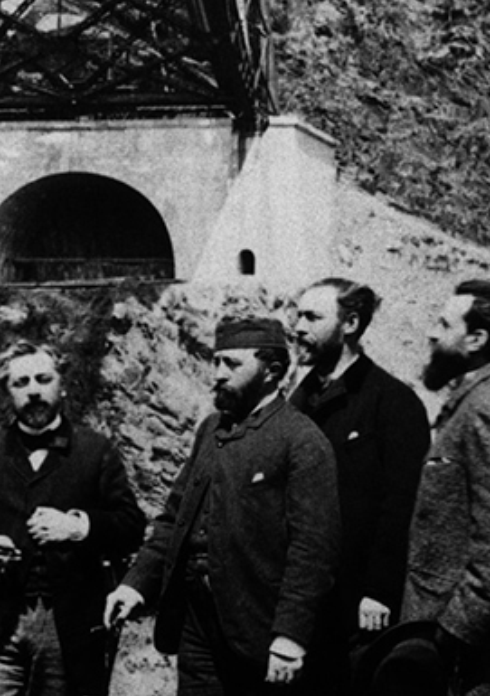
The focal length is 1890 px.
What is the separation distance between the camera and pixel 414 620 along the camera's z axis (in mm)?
6481

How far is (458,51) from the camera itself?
122 feet

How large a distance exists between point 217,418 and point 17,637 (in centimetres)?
114

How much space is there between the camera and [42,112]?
24.9m

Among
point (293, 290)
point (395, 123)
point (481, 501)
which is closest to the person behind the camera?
point (481, 501)

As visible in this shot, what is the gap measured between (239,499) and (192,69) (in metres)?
18.6

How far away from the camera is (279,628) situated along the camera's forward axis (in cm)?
659

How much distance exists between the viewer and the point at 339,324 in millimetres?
7326

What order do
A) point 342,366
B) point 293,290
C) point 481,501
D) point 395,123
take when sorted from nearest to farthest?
1. point 481,501
2. point 342,366
3. point 293,290
4. point 395,123

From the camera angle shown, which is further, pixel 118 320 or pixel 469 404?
pixel 118 320

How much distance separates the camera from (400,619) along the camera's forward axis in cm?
702

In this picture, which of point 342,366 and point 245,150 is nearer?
point 342,366

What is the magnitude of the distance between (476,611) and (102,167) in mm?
18827

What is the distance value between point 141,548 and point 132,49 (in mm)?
18506

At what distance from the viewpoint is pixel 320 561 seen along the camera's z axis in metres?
6.70

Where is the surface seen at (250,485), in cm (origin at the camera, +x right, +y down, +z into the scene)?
(2, 49, 687)

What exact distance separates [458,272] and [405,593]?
21.7 metres

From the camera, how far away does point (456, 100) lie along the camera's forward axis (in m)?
36.7

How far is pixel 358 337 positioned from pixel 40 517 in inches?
57.0

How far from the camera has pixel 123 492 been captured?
7.45 meters

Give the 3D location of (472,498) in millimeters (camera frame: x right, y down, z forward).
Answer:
(770, 507, 6502)

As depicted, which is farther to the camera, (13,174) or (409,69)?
(409,69)

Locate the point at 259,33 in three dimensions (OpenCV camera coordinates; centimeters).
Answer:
(19, -415, 2494)
